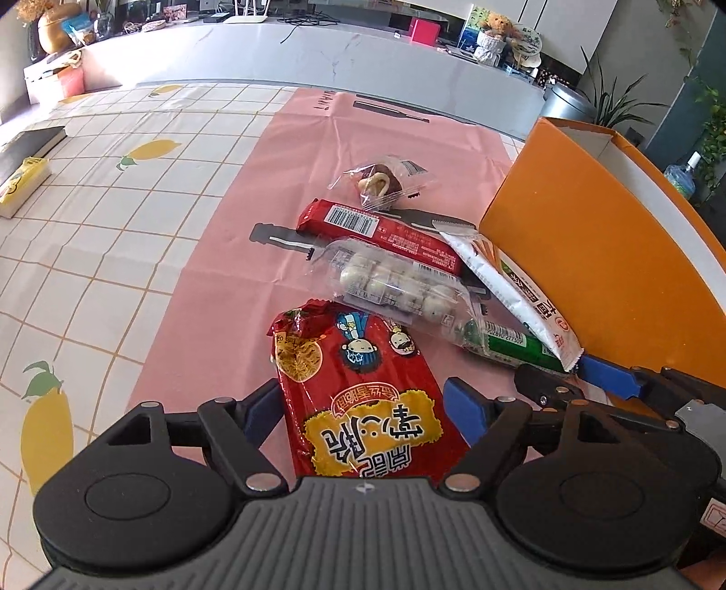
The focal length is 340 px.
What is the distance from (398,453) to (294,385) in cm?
5.5

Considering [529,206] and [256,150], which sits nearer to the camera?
[529,206]

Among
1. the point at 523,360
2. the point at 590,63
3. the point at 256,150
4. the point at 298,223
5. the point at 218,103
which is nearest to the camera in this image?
the point at 523,360

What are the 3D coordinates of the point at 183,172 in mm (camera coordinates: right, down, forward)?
(-160, -117, 251)

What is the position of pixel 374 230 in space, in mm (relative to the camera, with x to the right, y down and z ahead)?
(7, -50, 227)

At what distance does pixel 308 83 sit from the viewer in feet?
4.417

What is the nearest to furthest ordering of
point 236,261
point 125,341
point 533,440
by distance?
point 533,440, point 125,341, point 236,261

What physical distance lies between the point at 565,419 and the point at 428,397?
0.084 metres

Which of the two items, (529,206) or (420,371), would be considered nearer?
(420,371)

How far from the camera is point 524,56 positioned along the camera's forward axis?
4.038 feet

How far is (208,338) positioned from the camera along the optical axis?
0.175m

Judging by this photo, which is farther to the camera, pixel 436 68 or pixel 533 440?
pixel 436 68

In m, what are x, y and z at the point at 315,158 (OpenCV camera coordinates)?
(-0.045, -0.135, 0.290)

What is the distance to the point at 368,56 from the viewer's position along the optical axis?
1.229 m

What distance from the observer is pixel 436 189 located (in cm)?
29.8

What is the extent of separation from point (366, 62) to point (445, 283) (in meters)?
1.521

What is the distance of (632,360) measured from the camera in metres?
0.184

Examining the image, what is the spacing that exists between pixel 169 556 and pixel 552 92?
1.756 m

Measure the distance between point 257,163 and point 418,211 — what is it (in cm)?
14.9

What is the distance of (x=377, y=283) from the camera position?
0.179 meters

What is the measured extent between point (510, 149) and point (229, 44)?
1.502 meters

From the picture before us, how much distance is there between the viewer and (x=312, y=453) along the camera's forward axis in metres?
0.129

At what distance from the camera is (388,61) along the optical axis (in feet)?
4.085
